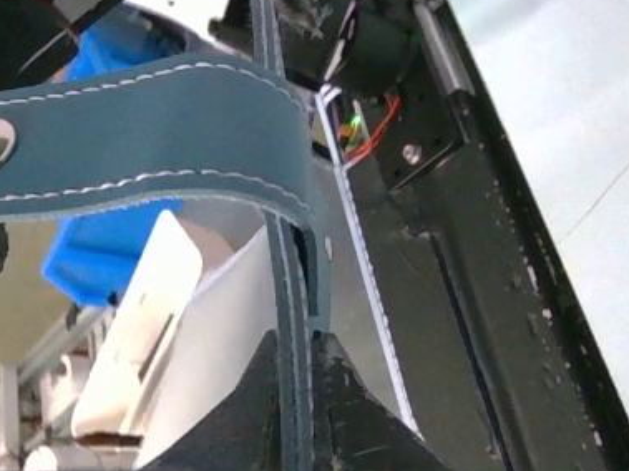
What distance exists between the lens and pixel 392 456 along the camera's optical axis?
0.08m

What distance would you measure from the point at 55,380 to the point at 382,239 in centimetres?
59.4

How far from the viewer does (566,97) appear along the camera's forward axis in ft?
1.45

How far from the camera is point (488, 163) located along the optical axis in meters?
0.48

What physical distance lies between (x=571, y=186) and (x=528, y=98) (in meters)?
0.07

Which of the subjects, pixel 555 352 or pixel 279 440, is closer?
pixel 279 440

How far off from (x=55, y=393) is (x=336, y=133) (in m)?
0.57

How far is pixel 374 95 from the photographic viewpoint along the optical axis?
53.8 centimetres

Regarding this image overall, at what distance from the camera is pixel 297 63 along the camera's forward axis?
0.47m

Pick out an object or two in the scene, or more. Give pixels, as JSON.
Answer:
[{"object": "card holder", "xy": [297, 291]}]

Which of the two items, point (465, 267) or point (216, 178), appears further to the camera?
point (465, 267)

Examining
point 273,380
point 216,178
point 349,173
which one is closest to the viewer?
point 216,178

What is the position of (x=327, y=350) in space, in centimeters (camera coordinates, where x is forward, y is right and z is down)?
(12.5, 0.2, 2.0)

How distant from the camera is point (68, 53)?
0.706 feet

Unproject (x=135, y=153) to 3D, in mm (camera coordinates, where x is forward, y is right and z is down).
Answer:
(90, -22, -10)

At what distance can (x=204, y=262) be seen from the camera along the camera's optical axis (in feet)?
2.02

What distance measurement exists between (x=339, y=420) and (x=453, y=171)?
16.44 inches

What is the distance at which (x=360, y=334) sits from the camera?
0.54 meters
